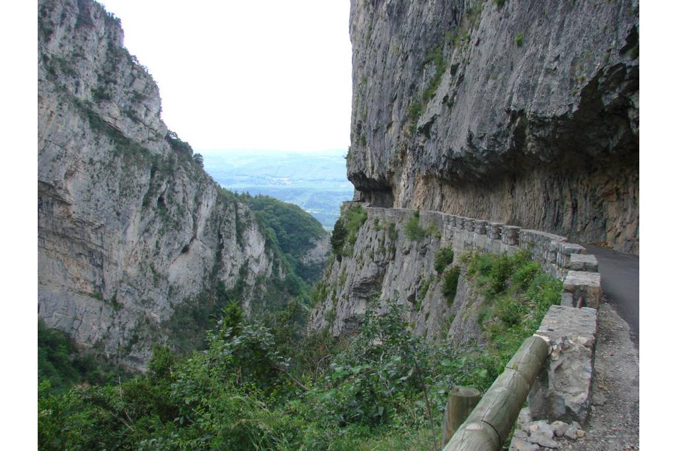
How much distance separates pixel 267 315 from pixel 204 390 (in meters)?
7.50

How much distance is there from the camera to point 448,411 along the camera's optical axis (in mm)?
2889

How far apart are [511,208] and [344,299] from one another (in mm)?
11337

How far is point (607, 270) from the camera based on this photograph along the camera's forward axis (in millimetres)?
8281

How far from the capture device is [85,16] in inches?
2271

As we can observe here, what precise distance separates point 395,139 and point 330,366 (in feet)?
73.5

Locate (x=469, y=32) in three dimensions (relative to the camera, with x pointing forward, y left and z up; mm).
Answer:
(17094, -5206, 7684)

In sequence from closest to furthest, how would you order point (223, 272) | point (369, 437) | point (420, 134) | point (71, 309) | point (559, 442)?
point (559, 442)
point (369, 437)
point (420, 134)
point (71, 309)
point (223, 272)

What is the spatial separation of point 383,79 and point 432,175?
32.0ft

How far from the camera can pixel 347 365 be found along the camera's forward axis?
210 inches

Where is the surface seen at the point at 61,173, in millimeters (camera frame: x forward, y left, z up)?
(51656, 33337, 6253)

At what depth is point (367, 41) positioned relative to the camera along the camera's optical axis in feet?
109

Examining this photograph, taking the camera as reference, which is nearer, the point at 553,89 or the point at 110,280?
the point at 553,89

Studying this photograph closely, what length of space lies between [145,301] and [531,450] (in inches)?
2470

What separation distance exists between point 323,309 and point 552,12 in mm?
22658

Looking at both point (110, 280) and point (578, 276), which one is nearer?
point (578, 276)

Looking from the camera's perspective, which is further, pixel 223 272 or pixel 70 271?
pixel 223 272

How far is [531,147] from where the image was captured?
12.2m

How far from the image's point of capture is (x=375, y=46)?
30406 millimetres

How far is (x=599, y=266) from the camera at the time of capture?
852 centimetres

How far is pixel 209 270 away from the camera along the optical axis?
70.1 meters

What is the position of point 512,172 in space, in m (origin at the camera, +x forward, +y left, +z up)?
(14.94, -6.05, 1.85)

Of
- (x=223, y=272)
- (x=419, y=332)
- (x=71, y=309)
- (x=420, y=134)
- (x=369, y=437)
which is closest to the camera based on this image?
(x=369, y=437)
